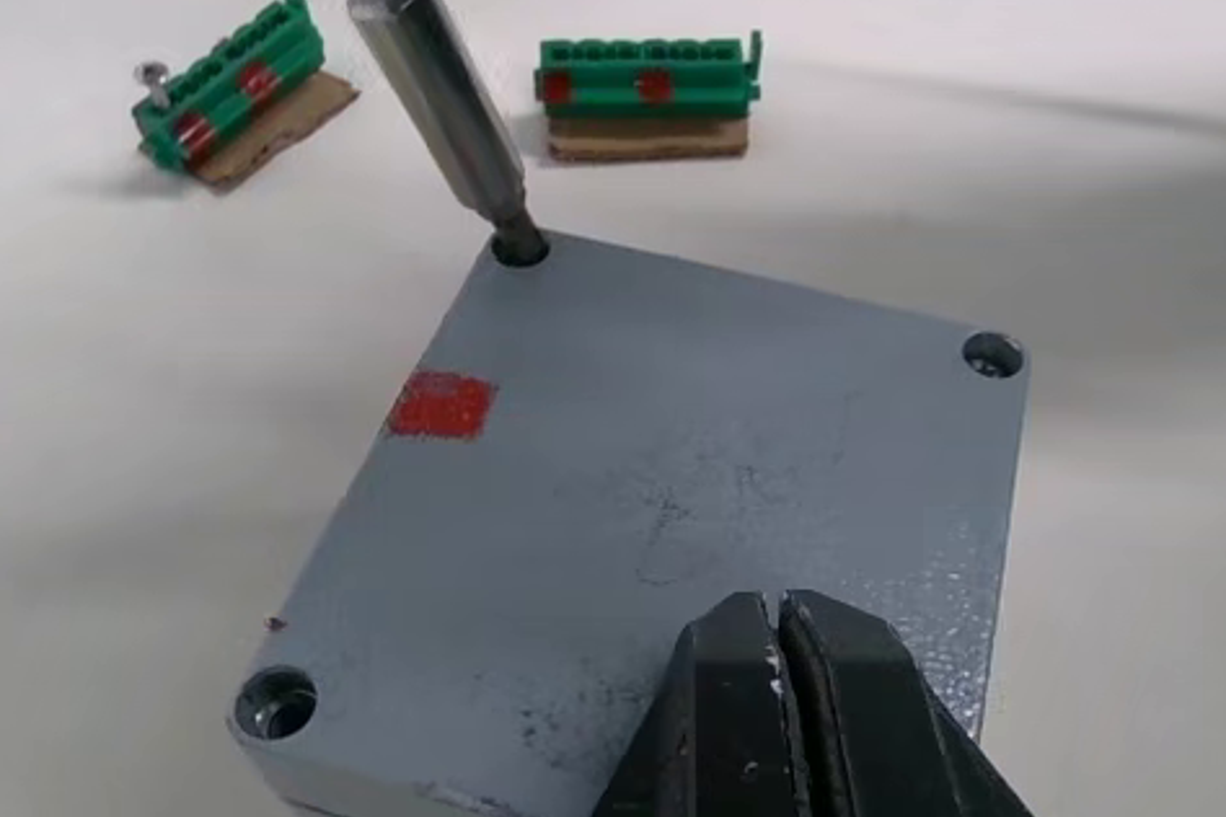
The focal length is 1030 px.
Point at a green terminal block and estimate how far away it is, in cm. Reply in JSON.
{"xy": [190, 115], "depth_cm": 20.3}
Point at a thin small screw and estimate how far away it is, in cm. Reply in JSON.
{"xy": [148, 71], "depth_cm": 19.5}
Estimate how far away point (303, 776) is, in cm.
9.5
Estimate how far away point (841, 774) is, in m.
0.068
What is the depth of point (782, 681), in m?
0.081
